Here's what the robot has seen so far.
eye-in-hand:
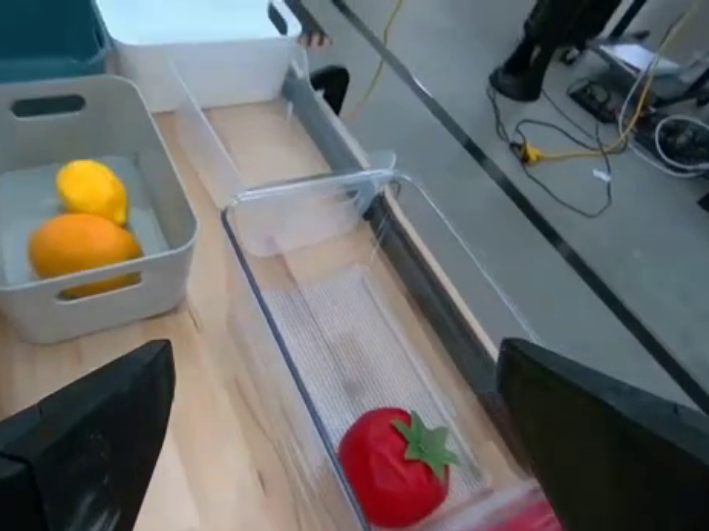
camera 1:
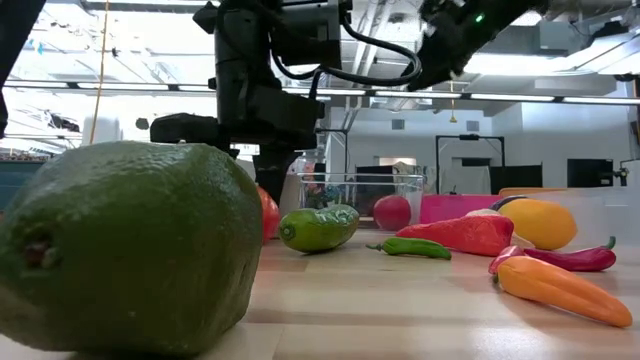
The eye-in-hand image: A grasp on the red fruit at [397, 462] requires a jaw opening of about 6.6 cm.
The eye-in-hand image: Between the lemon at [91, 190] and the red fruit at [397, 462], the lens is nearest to the red fruit.
